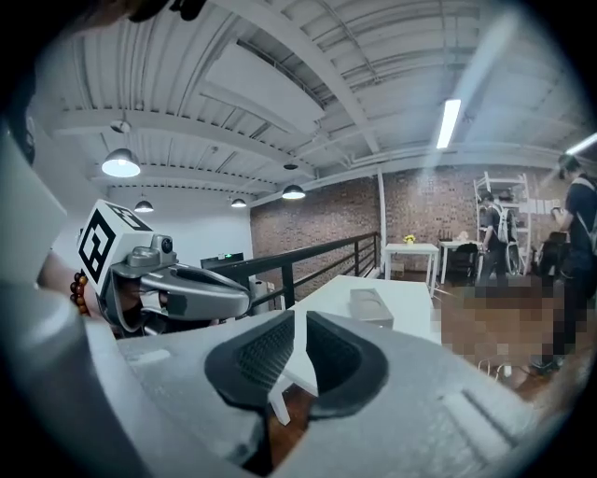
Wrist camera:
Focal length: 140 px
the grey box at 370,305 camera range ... 1.5 feet.
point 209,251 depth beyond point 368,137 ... 8.4 feet.
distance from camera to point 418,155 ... 7.2 feet.
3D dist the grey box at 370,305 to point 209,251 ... 17.7 feet.
